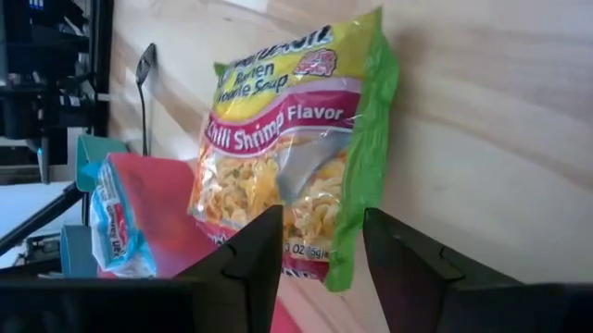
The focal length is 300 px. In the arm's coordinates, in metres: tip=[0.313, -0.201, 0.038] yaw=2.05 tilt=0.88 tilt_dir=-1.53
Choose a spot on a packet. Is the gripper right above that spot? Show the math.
Packet: at (293, 151)
Where the gripper would land: (347, 215)
Offset right in the image ≈ -0.025 m
Offset up in the image ≈ 0.025 m
Image right, in the arm's axes = (cos(yaw), sin(yaw)) = (cos(2.05), sin(2.05)) = (-0.461, 0.887)
Image up, in the arm's axes = (-sin(yaw), cos(yaw)) = (-0.887, -0.461)
Move = offset right * image right + offset up * image up = -0.025 * (-0.461, 0.887) + 0.025 * (-0.887, -0.461) = (-0.011, -0.034) m
Goal = tip + move = (0.313, -0.201) + (-0.011, -0.034) = (0.302, -0.235) m
Length of the move = sqrt((-0.011)^2 + (-0.034)^2) = 0.036 m
Lined up (within 0.02 m)? 0.036 >= 0.02, so no
